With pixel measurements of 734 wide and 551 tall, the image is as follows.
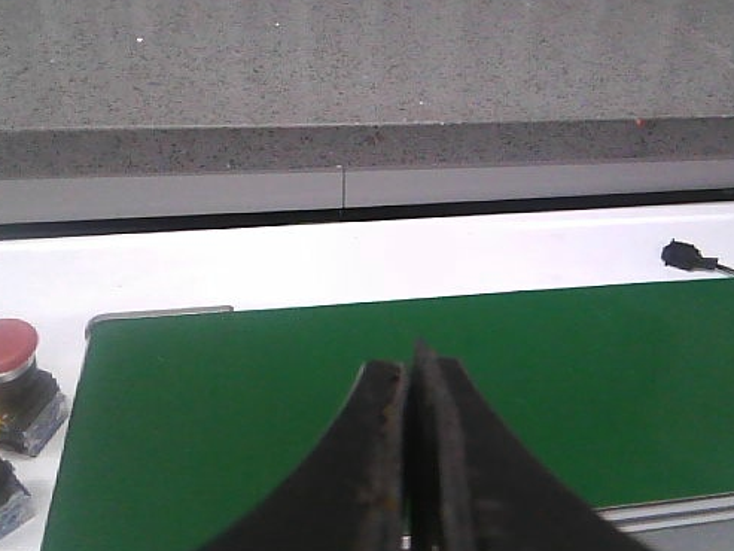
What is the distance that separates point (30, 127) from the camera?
524 mm

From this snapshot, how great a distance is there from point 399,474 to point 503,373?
32.5 cm

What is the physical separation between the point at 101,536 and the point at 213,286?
244 mm

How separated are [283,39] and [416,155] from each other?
18.1 centimetres

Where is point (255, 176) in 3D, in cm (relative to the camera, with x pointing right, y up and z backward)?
(-8.7, 7.8, -57.6)

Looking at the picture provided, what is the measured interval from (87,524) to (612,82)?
0.516 m

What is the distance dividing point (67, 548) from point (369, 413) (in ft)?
0.900

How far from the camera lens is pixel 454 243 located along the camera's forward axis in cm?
59.6

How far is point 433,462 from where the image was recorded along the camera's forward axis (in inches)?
3.85

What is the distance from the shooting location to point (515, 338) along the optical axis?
0.422 meters

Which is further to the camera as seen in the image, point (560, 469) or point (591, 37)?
point (591, 37)

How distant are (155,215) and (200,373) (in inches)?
9.25

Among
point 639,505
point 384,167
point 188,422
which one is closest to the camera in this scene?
point 639,505

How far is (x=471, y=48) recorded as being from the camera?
0.655 m

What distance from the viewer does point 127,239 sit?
0.586m

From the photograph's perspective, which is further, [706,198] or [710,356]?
[706,198]

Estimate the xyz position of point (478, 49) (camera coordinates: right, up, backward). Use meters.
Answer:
(0.102, 0.206, -0.655)

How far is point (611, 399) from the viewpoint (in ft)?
1.280

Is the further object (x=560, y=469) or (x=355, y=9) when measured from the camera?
(x=355, y=9)

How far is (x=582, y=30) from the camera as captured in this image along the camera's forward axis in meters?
0.698

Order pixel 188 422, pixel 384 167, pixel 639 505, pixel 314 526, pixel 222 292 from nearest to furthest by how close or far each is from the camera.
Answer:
pixel 314 526 → pixel 639 505 → pixel 188 422 → pixel 222 292 → pixel 384 167

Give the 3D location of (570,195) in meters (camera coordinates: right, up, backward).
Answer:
(0.180, 0.070, -0.633)

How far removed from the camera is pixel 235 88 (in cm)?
58.1
